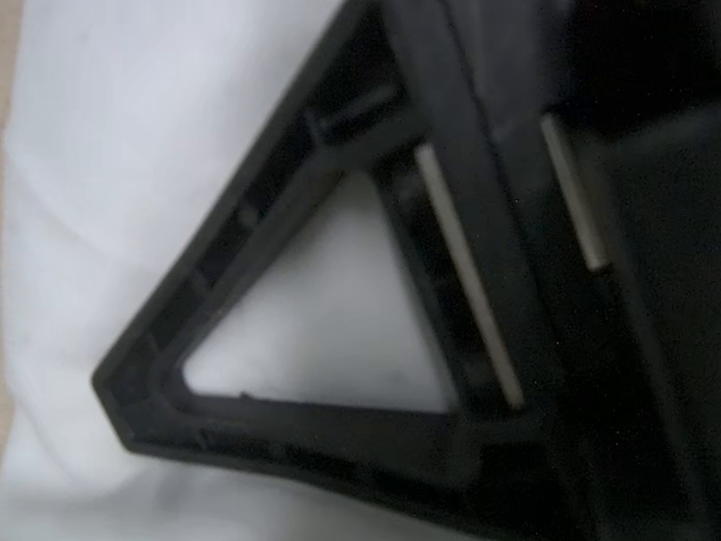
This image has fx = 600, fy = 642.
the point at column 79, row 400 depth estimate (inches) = 3.7
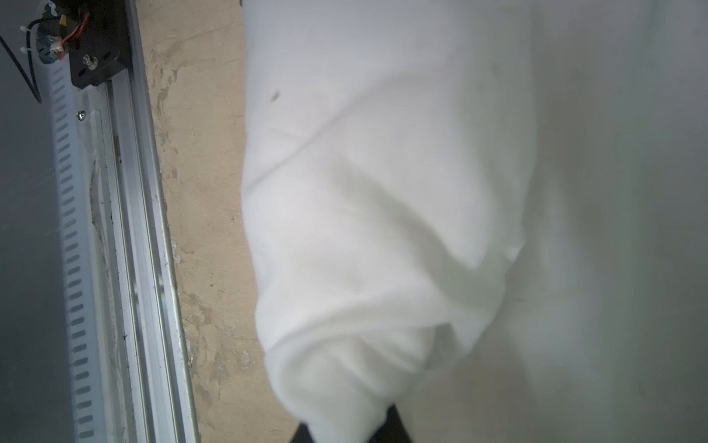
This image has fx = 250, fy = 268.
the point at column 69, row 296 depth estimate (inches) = 9.4
